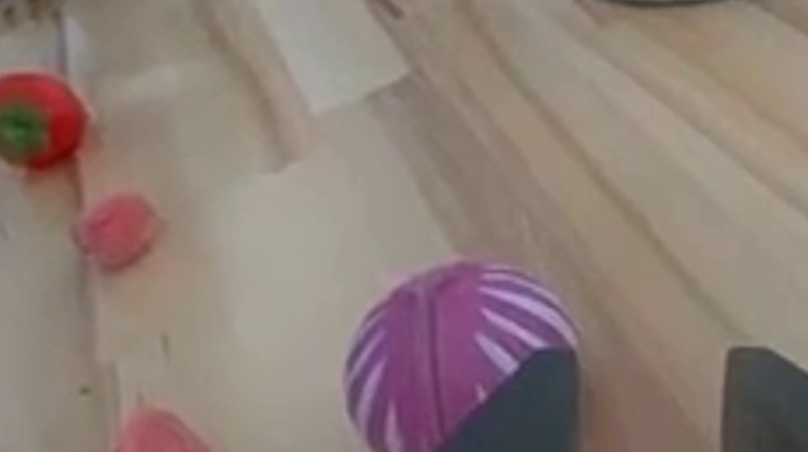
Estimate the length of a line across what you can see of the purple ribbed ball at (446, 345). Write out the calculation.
Actual size ≈ 5.3 cm
Edges: (351, 420), (534, 278)
Size in the image = √((534 − 351)² + (420 − 278)²) = 232 px
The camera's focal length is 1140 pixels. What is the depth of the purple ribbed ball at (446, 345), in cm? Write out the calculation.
Distance from the camera = focal length × actual size ÷ size in the image = 1140 × 5.3 ÷ 232 = 26.0 cm
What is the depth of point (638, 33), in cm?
42.2
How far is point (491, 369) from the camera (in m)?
0.252
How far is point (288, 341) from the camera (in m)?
0.332
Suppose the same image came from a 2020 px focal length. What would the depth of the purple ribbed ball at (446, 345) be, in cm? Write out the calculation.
Distance from the camera = focal length × actual size ÷ size in the image = 2020 × 5.3 ÷ 232 = 46.1 cm
